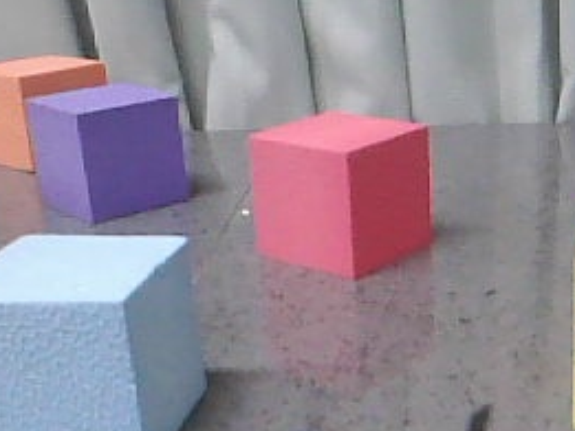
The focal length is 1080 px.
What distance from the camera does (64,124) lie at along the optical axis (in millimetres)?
592

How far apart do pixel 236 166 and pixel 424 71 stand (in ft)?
0.533

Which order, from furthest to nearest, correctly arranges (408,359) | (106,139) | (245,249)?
1. (106,139)
2. (245,249)
3. (408,359)

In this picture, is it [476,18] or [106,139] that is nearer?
[106,139]

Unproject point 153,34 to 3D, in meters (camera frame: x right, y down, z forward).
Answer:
(-0.092, -0.126, 0.784)

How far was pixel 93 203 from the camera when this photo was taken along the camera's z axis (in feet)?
1.957

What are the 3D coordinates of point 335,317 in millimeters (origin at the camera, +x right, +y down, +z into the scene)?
(20, 43, 452)

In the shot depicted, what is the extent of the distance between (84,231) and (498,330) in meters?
0.252

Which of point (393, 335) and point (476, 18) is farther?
point (476, 18)

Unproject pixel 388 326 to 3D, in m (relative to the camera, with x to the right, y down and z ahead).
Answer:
(0.041, 0.045, 0.438)

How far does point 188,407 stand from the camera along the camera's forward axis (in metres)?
0.377

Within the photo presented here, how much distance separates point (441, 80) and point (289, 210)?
0.295 metres

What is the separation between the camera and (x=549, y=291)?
460mm

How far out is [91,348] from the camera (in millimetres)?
332

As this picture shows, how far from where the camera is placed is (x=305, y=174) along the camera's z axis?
1.621 ft

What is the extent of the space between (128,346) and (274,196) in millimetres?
195

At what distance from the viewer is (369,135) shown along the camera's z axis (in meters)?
0.503

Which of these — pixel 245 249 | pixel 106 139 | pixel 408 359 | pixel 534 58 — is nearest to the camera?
pixel 408 359

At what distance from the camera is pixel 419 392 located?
38.0 centimetres

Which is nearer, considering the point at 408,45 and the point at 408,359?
the point at 408,359

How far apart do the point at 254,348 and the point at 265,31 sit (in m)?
0.386

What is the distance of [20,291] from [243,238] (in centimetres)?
22.7

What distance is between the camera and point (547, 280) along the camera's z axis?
474 mm
